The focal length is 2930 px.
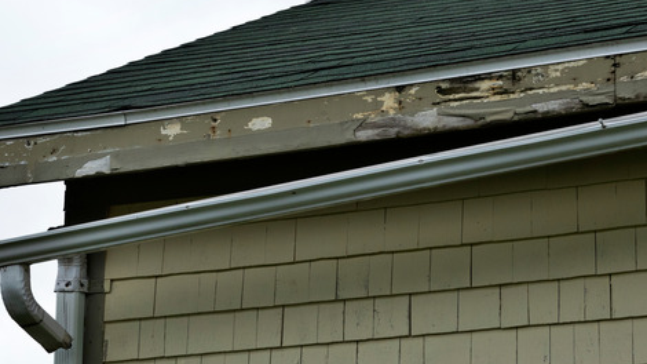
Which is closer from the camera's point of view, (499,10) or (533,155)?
(533,155)

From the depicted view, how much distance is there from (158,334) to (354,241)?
912 millimetres

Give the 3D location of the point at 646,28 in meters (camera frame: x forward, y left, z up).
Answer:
(9.77, -1.08, 0.51)

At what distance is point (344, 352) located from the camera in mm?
10361

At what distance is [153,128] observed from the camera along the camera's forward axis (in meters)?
10.8

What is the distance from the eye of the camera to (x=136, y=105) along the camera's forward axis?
10989 millimetres

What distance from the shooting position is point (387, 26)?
12778 millimetres

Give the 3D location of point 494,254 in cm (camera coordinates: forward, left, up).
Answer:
(1014, -59, -25)

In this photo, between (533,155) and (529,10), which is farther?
(529,10)

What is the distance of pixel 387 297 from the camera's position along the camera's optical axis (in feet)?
34.0

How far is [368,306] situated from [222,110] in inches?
36.3

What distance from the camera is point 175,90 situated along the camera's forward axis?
38.0ft

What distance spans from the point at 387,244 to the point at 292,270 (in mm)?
451

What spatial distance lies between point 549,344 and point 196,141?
1685mm

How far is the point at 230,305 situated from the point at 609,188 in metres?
1.67

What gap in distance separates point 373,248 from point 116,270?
4.07 ft

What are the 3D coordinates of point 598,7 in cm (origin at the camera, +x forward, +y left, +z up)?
(1131, -106, 67)

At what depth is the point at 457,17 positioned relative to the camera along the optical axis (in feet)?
41.0

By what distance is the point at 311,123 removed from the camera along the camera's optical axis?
1036 centimetres

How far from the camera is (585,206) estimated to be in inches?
391
